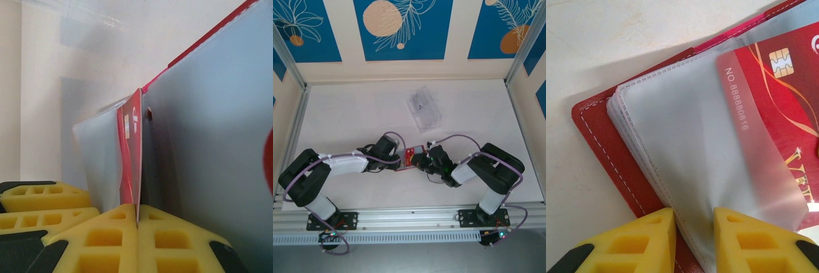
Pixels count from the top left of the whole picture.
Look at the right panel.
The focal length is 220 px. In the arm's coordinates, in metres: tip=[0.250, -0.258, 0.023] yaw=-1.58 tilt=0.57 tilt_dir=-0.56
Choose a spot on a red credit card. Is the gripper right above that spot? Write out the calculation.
Red credit card: at (804, 97)
Spot straight below the gripper: (694, 219)
Gap right in the image ≈ 0.045 m
Gap up in the image ≈ 0.050 m
Image right, in the arm's axes = (cos(yaw), sin(yaw)) = (cos(-1.58), sin(-1.58)) = (-0.009, -1.000)
Image up, in the arm's axes = (-sin(yaw), cos(yaw)) = (1.000, -0.009)
Move = gap right × image right + gap up × image up = 0.045 × (-0.009, -1.000) + 0.050 × (1.000, -0.009) = (0.050, -0.045) m
Target = tip + move = (0.250, -0.258) + (0.050, -0.045) = (0.300, -0.303) m
Distance to move = √(0.050² + (-0.045)²) = 0.067 m
Lined up (within 0.02 m)? 0.067 ≥ 0.02, so no
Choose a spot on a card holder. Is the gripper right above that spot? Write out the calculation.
Card holder: at (600, 131)
Spot straight below the gripper: (694, 219)
Gap right in the image ≈ -0.037 m
Gap up in the image ≈ 0.037 m
Image right, in the arm's axes = (cos(yaw), sin(yaw)) = (cos(-1.58), sin(-1.58)) = (-0.009, -1.000)
Image up, in the arm's axes = (-sin(yaw), cos(yaw)) = (1.000, -0.009)
Move = gap right × image right + gap up × image up = -0.037 × (-0.009, -1.000) + 0.037 × (1.000, -0.009) = (0.037, 0.037) m
Target = tip + move = (0.250, -0.258) + (0.037, 0.037) = (0.287, -0.221) m
Distance to move = √(0.037² + 0.037²) = 0.052 m
Lined up (within 0.02 m)? 0.052 ≥ 0.02, so no
